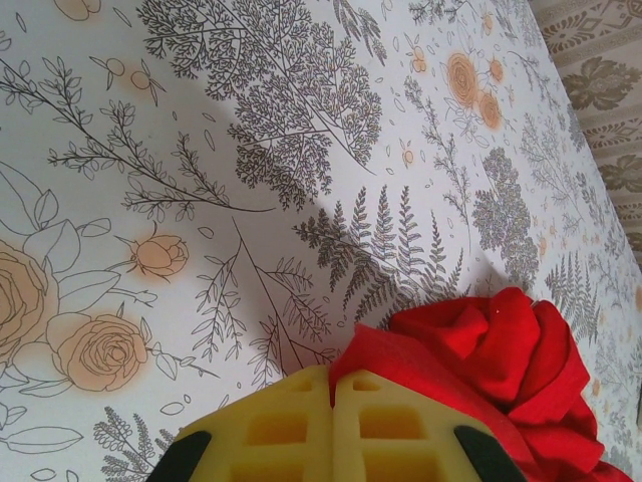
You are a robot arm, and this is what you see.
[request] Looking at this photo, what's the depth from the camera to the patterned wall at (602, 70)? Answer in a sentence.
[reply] The depth is 40.3 cm.
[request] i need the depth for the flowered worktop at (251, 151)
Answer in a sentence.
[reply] I'd estimate 17.7 cm.
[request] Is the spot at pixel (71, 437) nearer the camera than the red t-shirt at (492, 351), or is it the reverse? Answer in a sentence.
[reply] The spot at pixel (71, 437) is nearer the lens.
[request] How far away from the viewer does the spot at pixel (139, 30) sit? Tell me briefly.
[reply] Looks like 14.8 cm.
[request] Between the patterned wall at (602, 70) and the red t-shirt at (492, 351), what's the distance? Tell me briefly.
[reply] About 35.6 cm, straight-line.
